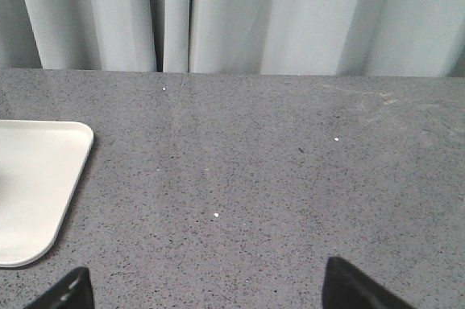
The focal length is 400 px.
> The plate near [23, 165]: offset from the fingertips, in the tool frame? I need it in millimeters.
The gripper should go 221mm to the left, 75mm down and 353mm forward.
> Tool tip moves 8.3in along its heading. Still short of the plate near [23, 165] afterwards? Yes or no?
Yes.
